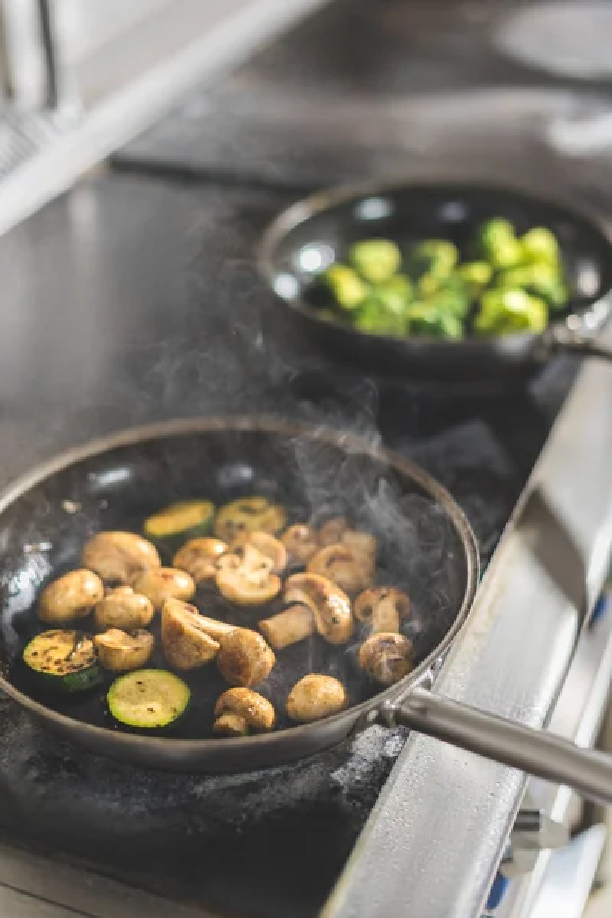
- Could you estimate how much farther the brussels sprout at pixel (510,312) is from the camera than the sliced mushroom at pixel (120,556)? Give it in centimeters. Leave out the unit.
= 25
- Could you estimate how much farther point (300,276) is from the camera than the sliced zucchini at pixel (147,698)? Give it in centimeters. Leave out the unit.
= 42
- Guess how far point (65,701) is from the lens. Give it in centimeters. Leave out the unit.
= 95
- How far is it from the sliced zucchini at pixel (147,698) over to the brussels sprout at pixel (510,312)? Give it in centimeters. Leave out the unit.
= 46
